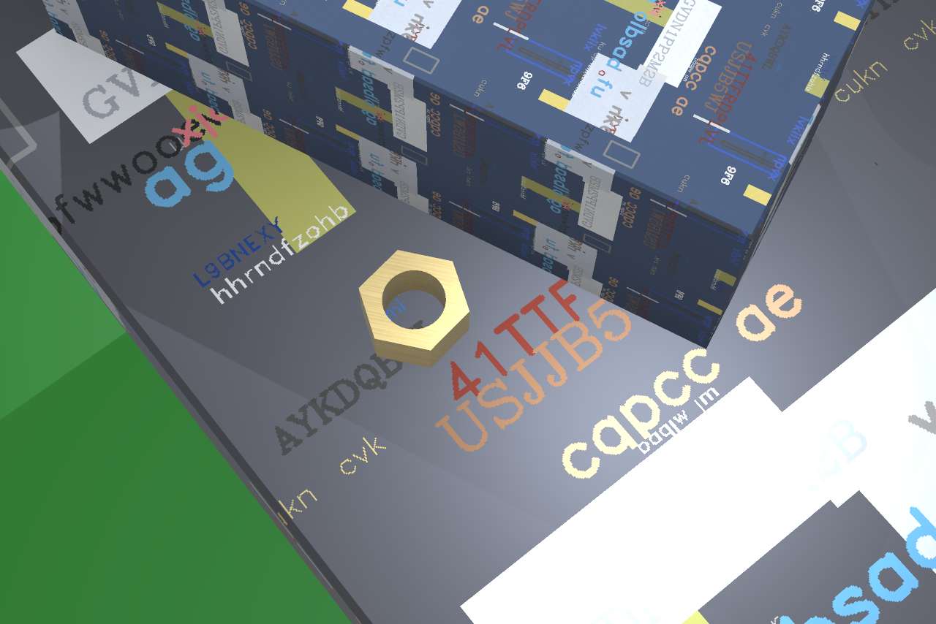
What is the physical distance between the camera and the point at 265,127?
1.451 feet

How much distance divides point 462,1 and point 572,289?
9.0cm

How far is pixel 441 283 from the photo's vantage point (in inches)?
16.40

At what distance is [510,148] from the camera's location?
38.0cm

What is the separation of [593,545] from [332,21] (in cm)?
14.6

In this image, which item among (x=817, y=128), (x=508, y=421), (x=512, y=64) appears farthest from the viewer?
(x=817, y=128)

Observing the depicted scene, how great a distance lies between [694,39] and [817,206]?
0.08 meters

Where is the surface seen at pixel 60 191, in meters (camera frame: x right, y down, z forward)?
(-0.112, -0.033, 0.440)

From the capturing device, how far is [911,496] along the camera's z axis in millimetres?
411

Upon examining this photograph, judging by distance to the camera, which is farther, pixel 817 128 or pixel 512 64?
pixel 817 128

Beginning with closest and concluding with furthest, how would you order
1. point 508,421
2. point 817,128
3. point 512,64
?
point 512,64 < point 508,421 < point 817,128

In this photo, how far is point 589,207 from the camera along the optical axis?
1.267 ft

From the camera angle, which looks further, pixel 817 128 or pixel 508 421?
pixel 817 128

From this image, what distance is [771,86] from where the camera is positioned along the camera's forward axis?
1.225 feet

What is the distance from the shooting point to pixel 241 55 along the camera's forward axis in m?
0.41

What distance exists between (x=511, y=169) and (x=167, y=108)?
11.6cm

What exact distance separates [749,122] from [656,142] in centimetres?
2.3

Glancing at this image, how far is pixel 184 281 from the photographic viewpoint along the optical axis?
0.43 meters

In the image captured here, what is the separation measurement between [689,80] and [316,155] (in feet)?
0.38

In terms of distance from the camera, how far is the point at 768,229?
0.44 meters

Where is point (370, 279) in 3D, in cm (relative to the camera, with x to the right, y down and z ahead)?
(-2.5, -0.9, 41.7)

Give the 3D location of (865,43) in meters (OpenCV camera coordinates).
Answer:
(0.115, -0.078, 0.461)
